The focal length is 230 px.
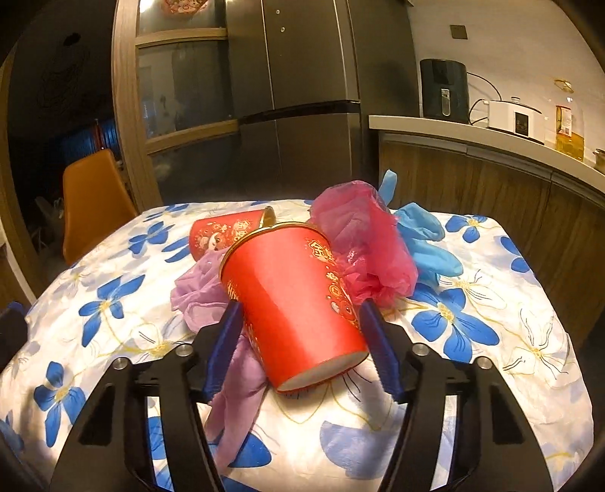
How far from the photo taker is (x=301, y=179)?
2.960 feet

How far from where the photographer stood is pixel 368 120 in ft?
2.262

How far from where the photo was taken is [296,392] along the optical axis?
12.0 centimetres

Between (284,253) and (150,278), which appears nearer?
(284,253)

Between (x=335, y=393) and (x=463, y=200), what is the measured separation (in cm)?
71.2

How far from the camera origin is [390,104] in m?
0.752

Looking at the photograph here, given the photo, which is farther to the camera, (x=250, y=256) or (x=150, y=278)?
(x=150, y=278)

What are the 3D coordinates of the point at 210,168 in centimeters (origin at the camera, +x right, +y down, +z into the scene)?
(-48.6, -42.2, 114.1)

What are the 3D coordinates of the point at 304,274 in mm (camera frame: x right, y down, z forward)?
(2, 14, 116)

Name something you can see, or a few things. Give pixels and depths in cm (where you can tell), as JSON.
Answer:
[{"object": "flowered tablecloth", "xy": [514, 344]}, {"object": "tipped red paper cup", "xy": [293, 299], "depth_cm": 10.8}]

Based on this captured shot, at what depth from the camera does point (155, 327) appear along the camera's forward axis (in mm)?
172

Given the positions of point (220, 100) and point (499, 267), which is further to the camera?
point (220, 100)

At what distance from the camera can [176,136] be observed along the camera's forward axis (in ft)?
3.042

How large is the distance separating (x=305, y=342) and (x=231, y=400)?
0.200 feet

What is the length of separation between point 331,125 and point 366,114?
0.136 meters

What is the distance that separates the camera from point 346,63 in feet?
1.772

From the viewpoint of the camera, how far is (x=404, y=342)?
0.257ft

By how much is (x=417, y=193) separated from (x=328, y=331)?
0.749 meters
